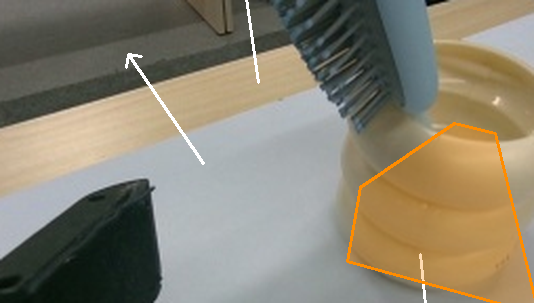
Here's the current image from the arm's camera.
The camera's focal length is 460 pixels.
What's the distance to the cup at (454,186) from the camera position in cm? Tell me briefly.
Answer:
Estimated at 17.6 centimeters.
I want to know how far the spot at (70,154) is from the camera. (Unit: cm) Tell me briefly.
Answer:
Looks like 35.3 centimeters.
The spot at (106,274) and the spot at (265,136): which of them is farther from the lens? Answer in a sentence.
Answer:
The spot at (265,136) is the farther one.
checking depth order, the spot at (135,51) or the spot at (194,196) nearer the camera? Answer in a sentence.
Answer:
That would be the spot at (194,196).
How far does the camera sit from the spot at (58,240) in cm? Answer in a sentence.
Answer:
The spot at (58,240) sits about 7.4 centimeters away.
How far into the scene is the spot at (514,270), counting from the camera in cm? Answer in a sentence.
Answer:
The spot at (514,270) sits about 24.0 centimeters away.
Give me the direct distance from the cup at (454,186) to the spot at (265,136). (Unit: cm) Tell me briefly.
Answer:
~17.6 centimeters
